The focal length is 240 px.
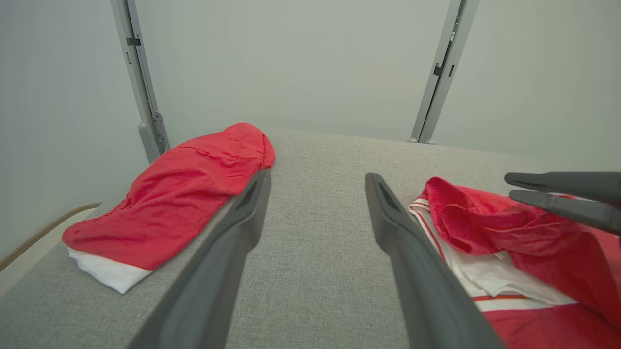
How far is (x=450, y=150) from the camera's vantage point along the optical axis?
0.486 m

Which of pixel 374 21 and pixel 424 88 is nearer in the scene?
pixel 374 21

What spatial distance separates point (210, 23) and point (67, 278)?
0.768 meters

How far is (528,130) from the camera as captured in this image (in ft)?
2.712

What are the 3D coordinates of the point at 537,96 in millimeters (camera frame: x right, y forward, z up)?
(766, 767, 235)

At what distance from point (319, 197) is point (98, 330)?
9.65 inches

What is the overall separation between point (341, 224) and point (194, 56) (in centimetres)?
79.2

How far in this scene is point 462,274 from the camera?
0.224m

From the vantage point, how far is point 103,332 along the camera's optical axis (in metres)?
0.176

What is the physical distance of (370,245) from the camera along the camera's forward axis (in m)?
0.254

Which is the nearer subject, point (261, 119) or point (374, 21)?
point (374, 21)

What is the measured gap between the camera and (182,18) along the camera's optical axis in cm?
72.9

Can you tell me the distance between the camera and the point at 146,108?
81.9 cm

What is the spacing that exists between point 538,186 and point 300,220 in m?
0.222

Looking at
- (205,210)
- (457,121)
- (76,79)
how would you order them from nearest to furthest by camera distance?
(205,210), (76,79), (457,121)

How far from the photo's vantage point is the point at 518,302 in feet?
0.636

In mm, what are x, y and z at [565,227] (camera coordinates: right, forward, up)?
(222, 195, -53)

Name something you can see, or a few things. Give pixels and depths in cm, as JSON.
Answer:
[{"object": "garment", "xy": [509, 228], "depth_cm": 22.4}]
